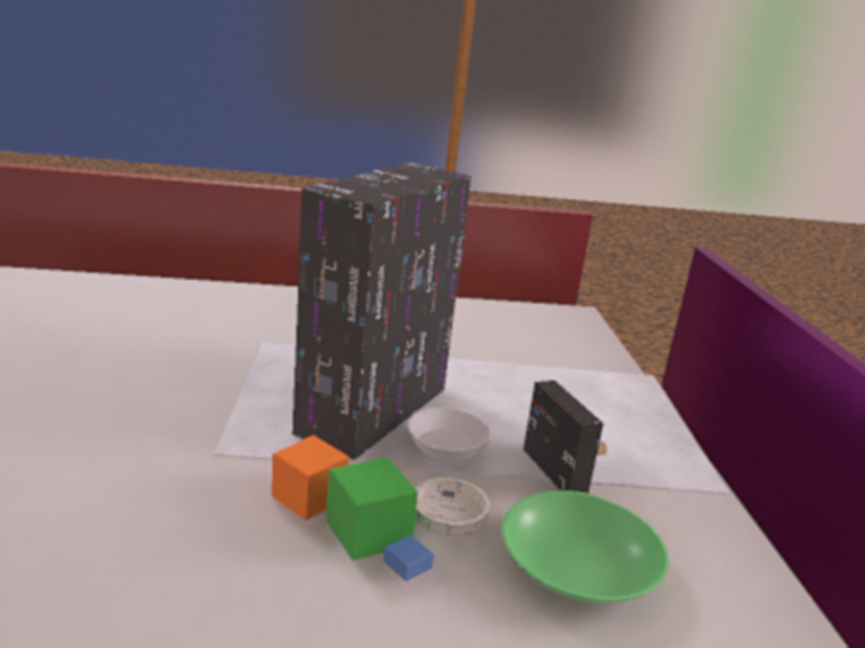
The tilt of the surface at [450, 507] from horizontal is 0 deg.
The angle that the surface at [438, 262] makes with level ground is 90 deg.
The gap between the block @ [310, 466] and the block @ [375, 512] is 1.2 cm.
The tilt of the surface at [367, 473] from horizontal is 0 deg.
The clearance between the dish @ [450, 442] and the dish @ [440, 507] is 3.0 cm.
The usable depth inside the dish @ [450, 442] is 1.9 cm.
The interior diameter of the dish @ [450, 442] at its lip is 8.1 cm.
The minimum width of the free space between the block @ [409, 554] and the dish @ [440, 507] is 3.1 cm.
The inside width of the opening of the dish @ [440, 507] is 6.3 cm.
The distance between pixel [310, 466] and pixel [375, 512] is 8.0 cm.
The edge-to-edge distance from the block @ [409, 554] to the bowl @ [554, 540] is 5.8 cm.
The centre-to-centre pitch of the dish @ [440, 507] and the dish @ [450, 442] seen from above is 10.5 cm.
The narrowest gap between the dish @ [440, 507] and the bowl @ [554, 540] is 2.4 cm.
